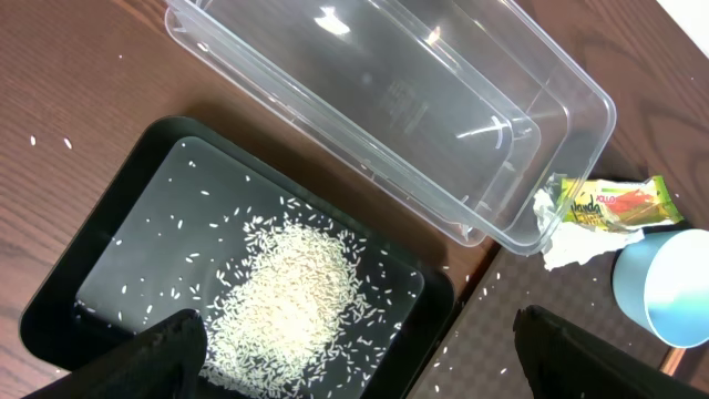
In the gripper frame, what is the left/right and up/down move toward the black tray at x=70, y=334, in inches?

Left: 8.3 inches / down: 5.2 inches

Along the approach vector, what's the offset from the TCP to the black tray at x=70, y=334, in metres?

0.120 metres

